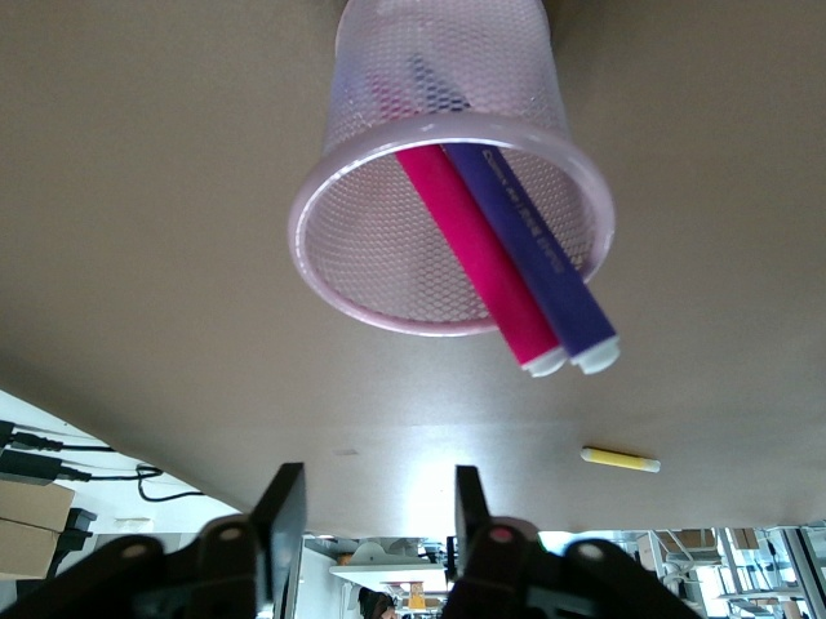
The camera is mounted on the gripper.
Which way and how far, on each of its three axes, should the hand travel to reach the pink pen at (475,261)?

27 millimetres right, then 76 millimetres up, then 21 millimetres back

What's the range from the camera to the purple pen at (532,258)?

129 millimetres

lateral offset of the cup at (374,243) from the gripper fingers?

3 millimetres left

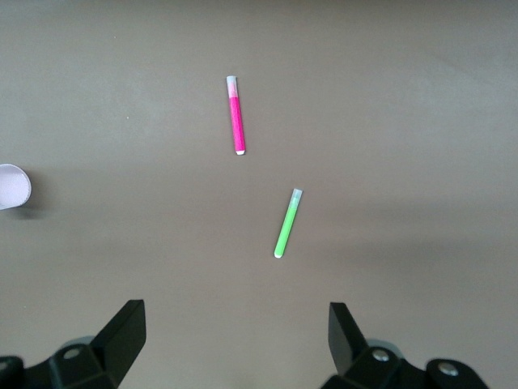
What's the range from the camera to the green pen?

570 millimetres

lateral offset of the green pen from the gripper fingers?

63 millimetres right

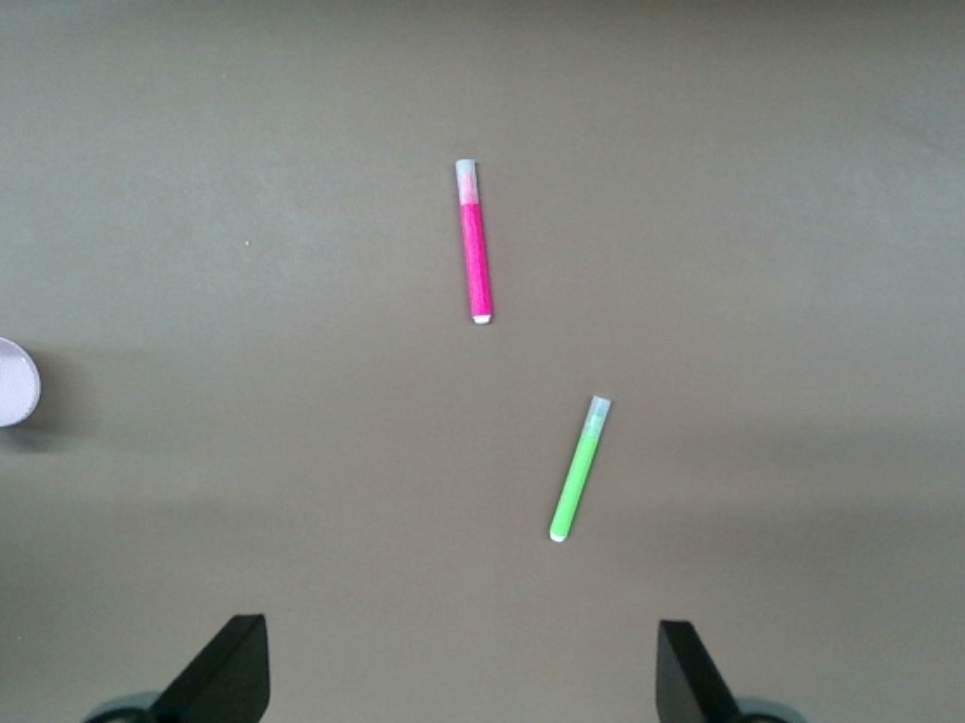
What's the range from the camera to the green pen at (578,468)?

573 millimetres

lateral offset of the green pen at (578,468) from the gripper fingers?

70 millimetres right

